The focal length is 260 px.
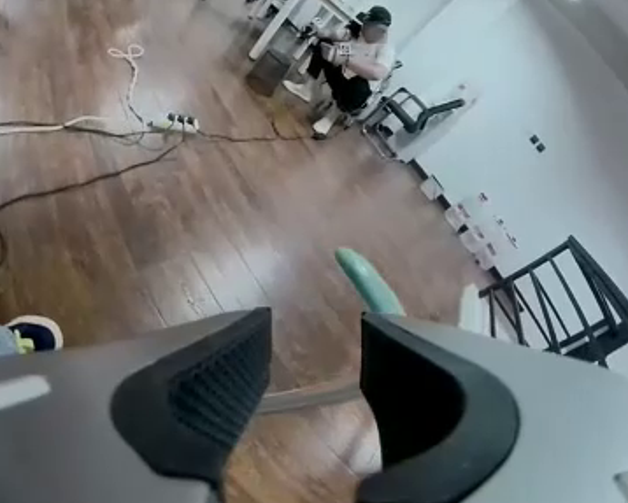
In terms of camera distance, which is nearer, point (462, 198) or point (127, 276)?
point (127, 276)

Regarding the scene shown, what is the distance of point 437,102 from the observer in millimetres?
2589

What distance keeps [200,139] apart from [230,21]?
1.85m

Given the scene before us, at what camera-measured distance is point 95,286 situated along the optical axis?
561 mm

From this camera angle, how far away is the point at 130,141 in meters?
0.76

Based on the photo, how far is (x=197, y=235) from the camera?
2.669 ft

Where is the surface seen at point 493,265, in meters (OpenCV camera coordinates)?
(2.340, 0.278, 3.144)

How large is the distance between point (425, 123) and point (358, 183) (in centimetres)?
130.3

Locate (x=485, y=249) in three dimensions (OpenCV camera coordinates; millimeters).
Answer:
(2049, 57, 2905)

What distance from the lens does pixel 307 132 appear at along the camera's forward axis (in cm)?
167.5

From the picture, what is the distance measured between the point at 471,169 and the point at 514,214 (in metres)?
0.80

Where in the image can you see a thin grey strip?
(304, 400)

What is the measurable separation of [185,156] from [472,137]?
309.5 cm

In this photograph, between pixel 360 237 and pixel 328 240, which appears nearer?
pixel 328 240

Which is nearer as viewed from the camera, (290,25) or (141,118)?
(141,118)

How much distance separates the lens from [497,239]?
9.162 feet

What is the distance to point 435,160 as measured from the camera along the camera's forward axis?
2962mm

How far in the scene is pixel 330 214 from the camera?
136.9 centimetres
